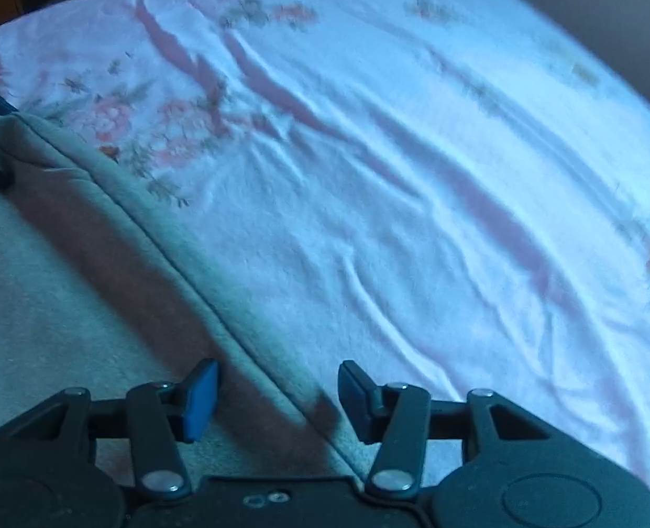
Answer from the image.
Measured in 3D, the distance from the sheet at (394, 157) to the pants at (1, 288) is 10.3 inches.
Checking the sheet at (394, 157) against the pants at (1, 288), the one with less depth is the pants.
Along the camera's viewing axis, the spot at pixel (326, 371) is 6.9 inches out.
